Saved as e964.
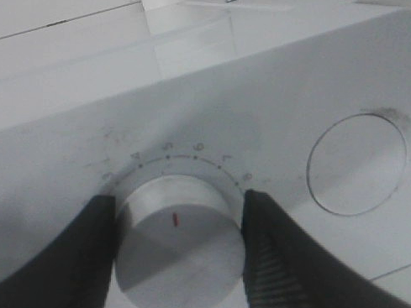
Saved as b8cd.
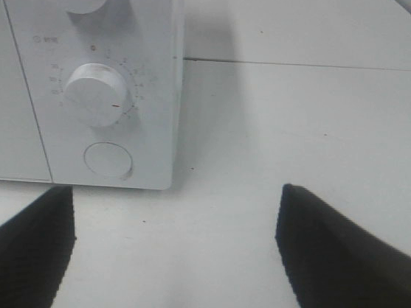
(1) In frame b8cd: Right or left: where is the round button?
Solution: left
